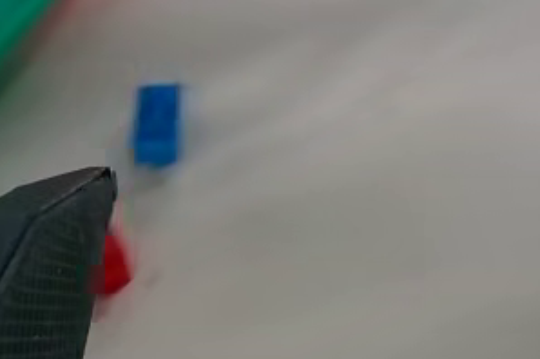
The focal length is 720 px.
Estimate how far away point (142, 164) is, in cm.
23.9
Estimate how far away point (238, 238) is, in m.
0.22
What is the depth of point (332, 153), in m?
0.25
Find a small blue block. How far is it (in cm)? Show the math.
Position in the image: (156, 135)
Endpoints: (135, 126), (180, 126)
Apparent size = 180 - 135 = 45 px
Actual size: about 1.5 cm
Depth = focal length * actual size / apparent size = 720 * 1.5 / 45 = 24.0 cm
